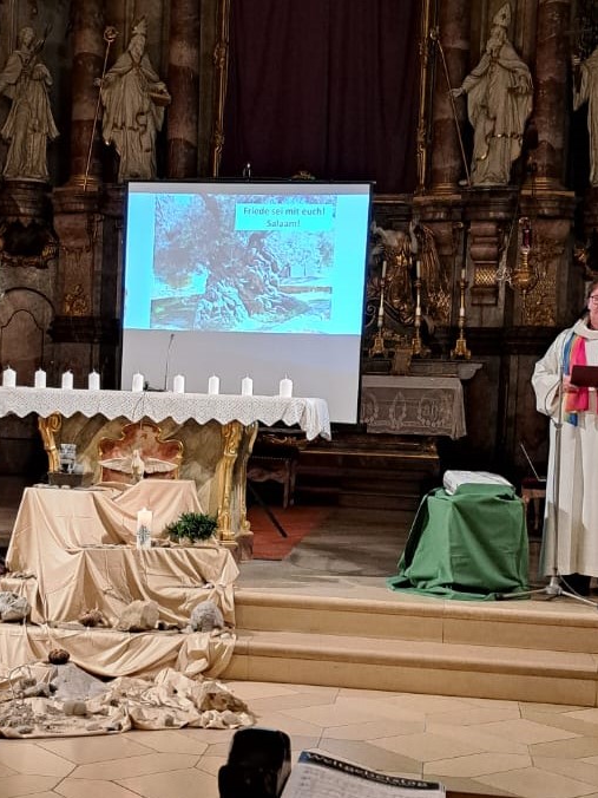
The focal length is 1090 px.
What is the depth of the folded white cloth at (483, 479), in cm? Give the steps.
Endpoints: (442, 484), (512, 484)
True span ≈ 39.6 cm
Apparent span = 512 − 442 = 70 px
Distance = focal length × true span ÷ apparent span = 1090 × 39.6 ÷ 70 = 616.6 cm
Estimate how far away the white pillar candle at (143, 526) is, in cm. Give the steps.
Endpoints: (145, 508), (143, 548)
True span ≈ 20.8 cm
Apparent span = √((145 − 143)² + (548 − 508)²) = 40 px
Distance = focal length × true span ÷ apparent span = 1090 × 20.8 ÷ 40 = 566.8 cm
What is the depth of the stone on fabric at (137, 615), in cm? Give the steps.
Endpoints: (116, 618), (159, 618)
True span ≈ 20.8 cm
Apparent span = 159 − 116 = 43 px
Distance = focal length × true span ÷ apparent span = 1090 × 20.8 ÷ 43 = 527.3 cm
